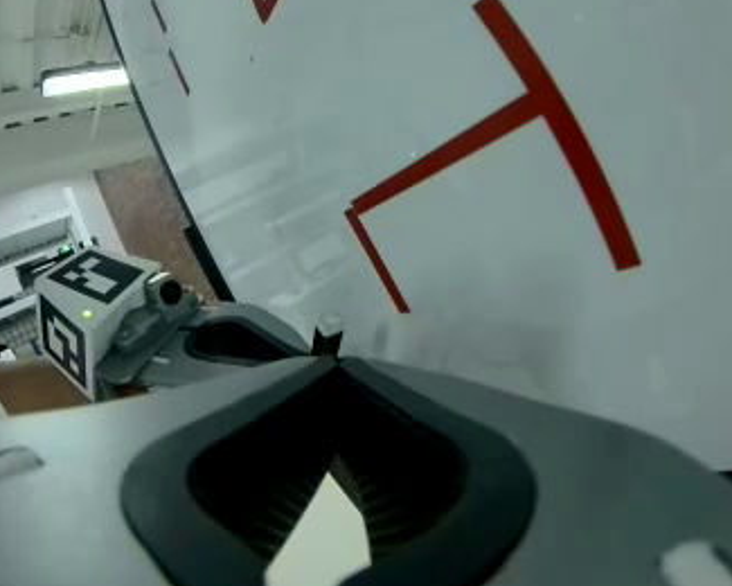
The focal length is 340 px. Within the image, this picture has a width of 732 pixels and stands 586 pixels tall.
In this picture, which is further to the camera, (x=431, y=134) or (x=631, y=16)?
(x=431, y=134)

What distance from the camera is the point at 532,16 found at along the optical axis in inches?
3.53

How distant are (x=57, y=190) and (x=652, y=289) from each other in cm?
457.8

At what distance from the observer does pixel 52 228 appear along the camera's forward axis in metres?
1.877

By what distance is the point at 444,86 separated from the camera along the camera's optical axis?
0.423 feet

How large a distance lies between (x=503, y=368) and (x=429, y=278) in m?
0.071

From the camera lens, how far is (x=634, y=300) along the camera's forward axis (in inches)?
5.13

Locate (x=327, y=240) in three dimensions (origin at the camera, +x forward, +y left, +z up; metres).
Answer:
(0.256, 0.029, 0.039)

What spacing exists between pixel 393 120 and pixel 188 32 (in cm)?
25.9

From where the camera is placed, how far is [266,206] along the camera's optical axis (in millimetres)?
295

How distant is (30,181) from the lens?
7.075 feet

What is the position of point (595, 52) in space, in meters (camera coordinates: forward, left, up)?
(0.086, -0.083, 0.076)

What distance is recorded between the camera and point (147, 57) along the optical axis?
0.335 metres

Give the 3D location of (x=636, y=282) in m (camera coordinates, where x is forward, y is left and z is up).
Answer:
(0.126, -0.112, -0.002)

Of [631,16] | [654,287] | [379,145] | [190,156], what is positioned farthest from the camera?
[190,156]

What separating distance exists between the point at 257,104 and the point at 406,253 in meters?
0.162

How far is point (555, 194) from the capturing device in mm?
128

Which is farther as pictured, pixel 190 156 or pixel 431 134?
pixel 190 156

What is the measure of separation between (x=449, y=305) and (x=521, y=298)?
0.155 feet

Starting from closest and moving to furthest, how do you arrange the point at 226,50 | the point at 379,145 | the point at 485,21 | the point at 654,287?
the point at 485,21 < the point at 654,287 < the point at 379,145 < the point at 226,50

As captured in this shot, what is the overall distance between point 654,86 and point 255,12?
23.3 cm

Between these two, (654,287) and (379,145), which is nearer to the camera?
(654,287)

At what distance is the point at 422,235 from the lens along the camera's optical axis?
19.0 centimetres
